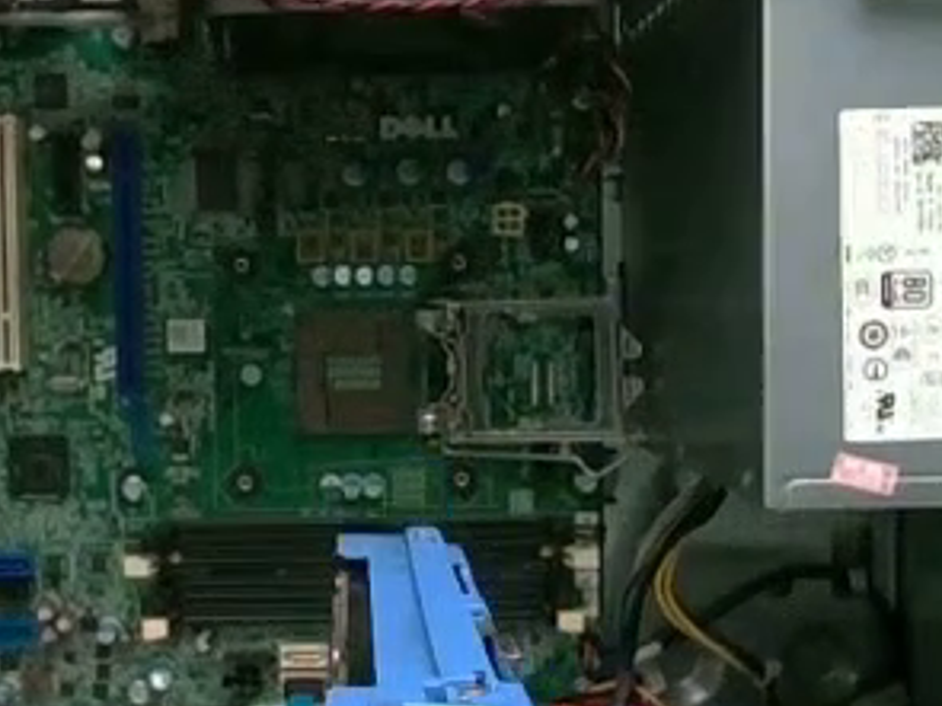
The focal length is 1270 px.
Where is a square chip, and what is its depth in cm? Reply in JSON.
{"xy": [356, 356], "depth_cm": 43.3}
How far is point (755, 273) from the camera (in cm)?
29.9
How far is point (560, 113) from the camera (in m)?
0.429
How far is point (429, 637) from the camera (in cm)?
17.8
